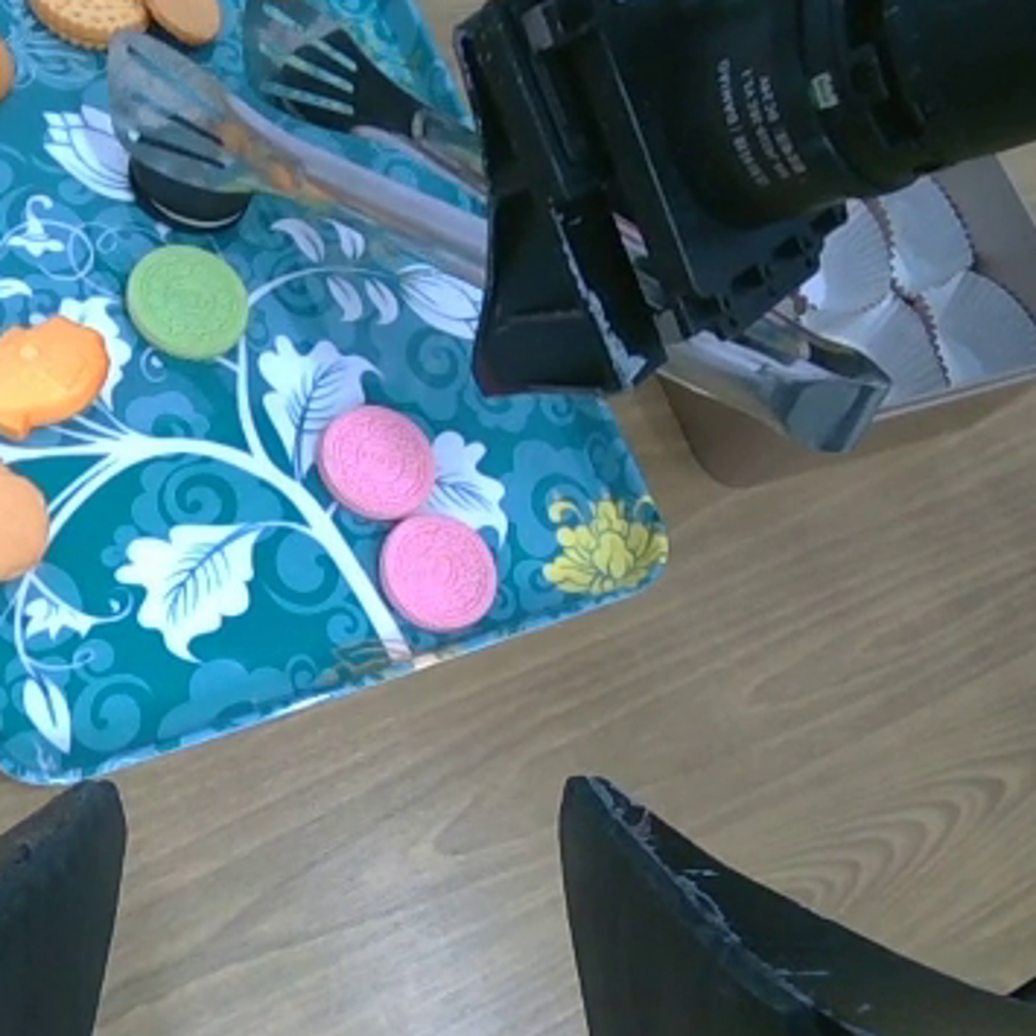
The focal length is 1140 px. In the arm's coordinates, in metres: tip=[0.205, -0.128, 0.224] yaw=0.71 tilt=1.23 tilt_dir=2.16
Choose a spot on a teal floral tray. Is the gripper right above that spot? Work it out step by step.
Teal floral tray: at (284, 620)
Going straight down, the gripper lands at: (132, 953)
Gap right in the image ≈ 0.045 m
Gap up in the image ≈ 0.110 m
Image right, in the arm's axes = (cos(yaw), sin(yaw)) = (cos(0.71), sin(0.71)) = (0.758, 0.652)
Image up, in the arm's axes = (-sin(yaw), cos(yaw)) = (-0.652, 0.758)
Move = gap right × image right + gap up × image up = 0.045 × (0.758, 0.652) + 0.110 × (-0.652, 0.758) = (-0.038, 0.113) m
New position = tip + move = (0.205, -0.128) + (-0.038, 0.113) = (0.167, -0.015) m
Distance to move = √((-0.038)² + 0.113²) = 0.119 m
Lined up (within 0.02 m)? 0.119 ≥ 0.02, so no
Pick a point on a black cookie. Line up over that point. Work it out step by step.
Black cookie: at (182, 191)
Going straight down, the gripper lands at: (132, 953)
Gap right in the image ≈ 0.001 m
Gap up in the image ≈ 0.267 m
Image right, in the arm's axes = (cos(yaw), sin(yaw)) = (cos(0.71), sin(0.71)) = (0.758, 0.652)
Image up, in the arm's axes = (-sin(yaw), cos(yaw)) = (-0.652, 0.758)
Move = gap right × image right + gap up × image up = 0.001 × (0.758, 0.652) + 0.267 × (-0.652, 0.758) = (-0.173, 0.203) m
New position = tip + move = (0.205, -0.128) + (-0.173, 0.203) = (0.032, 0.075) m
Distance to move = √((-0.173)² + 0.203²) = 0.267 m
Lined up before moving (within 0.02 m)? 0.267 ≥ 0.02, so no
